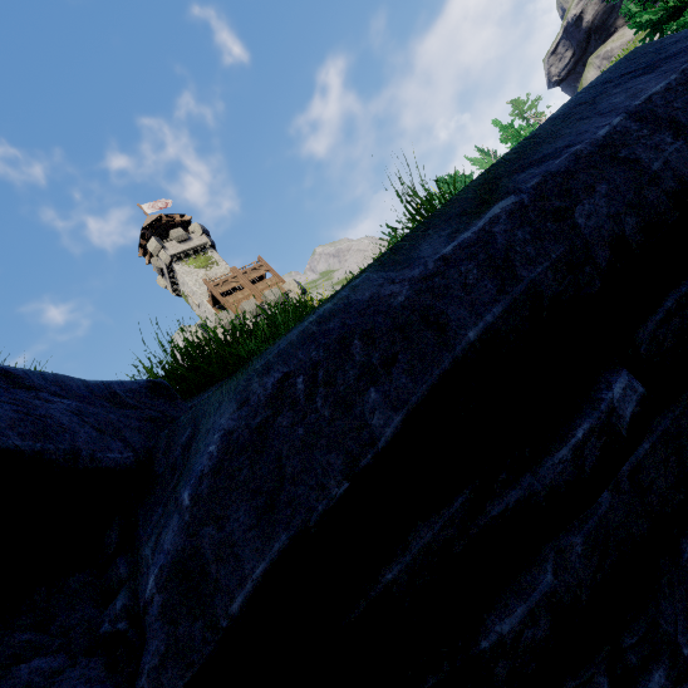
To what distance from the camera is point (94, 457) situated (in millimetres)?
1937

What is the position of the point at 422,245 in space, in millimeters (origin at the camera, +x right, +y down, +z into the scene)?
(404, -503, 2089)

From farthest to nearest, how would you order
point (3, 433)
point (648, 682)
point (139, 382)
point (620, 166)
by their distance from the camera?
point (139, 382) → point (648, 682) → point (620, 166) → point (3, 433)

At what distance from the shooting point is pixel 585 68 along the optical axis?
6851 cm

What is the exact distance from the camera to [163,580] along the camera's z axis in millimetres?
1688

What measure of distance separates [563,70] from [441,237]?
97546 millimetres

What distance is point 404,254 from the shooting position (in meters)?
2.11

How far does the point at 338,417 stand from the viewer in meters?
1.65

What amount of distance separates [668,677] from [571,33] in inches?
3684

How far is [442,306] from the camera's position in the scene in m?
1.72

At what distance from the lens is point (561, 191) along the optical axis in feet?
6.55

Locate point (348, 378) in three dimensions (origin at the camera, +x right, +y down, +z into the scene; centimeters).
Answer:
(2, 15, 169)

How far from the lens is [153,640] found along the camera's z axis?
162cm

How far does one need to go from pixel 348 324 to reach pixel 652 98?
85.4 inches

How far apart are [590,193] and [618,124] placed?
603 mm

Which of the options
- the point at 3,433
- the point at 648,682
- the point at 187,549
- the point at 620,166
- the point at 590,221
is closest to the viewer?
the point at 3,433

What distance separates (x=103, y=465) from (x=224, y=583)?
0.90 meters

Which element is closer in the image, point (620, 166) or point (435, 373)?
point (435, 373)

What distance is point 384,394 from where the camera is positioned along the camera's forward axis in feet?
5.35

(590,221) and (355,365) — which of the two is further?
(590,221)

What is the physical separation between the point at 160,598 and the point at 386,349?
1.43m

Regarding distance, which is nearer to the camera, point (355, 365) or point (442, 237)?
point (355, 365)

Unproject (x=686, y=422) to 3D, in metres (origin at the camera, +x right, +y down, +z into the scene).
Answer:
(1.98, 0.46, 2.32)
